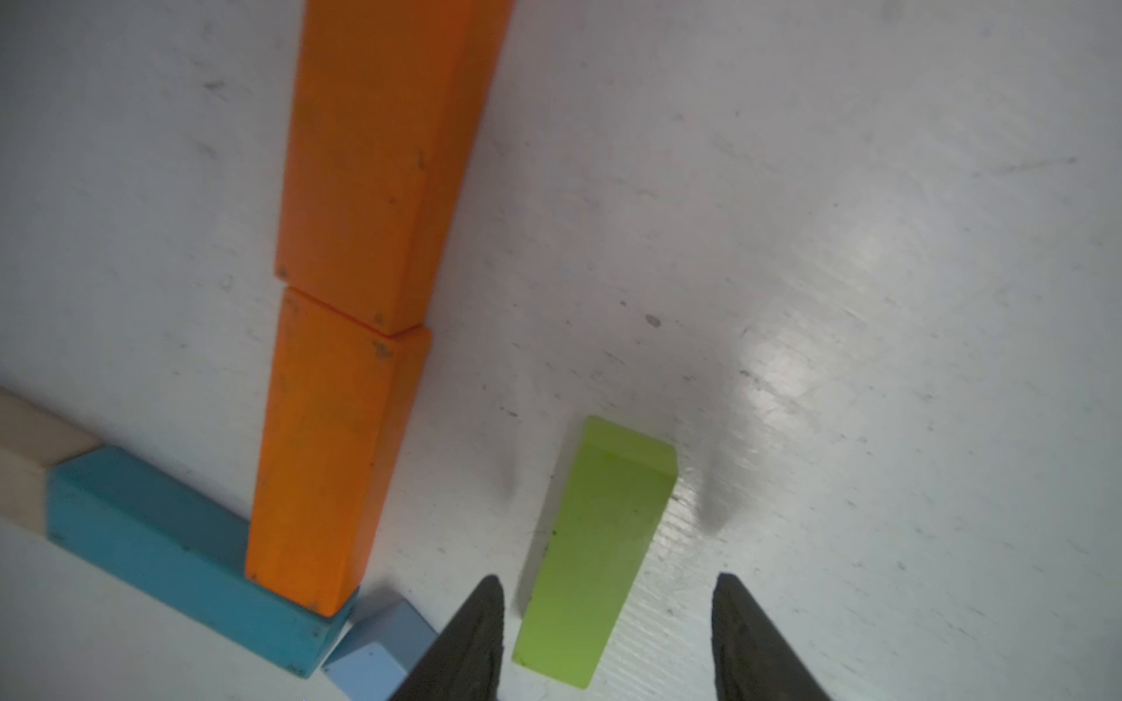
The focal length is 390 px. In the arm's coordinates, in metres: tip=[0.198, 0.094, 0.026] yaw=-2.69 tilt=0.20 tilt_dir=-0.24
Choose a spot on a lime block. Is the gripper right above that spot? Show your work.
Lime block: at (598, 558)
Where the gripper would land: (596, 575)
Offset right in the image: about 0.000 m
Offset up in the image: about 0.004 m
Image right, in the arm's axes = (cos(yaw), sin(yaw)) = (cos(-2.69), sin(-2.69)) = (-0.900, -0.436)
Image up, in the arm's axes = (-sin(yaw), cos(yaw)) = (0.436, -0.900)
Move = offset right * image right + offset up * image up = 0.000 * (-0.900, -0.436) + 0.004 * (0.436, -0.900) = (0.002, -0.004) m
Target = tip + move = (0.198, 0.094) + (0.002, -0.004) = (0.200, 0.090) m
Length of the move = sqrt(0.002^2 + (-0.004)^2) = 0.004 m
Lined up (within 0.02 m)? 0.004 < 0.02, so yes
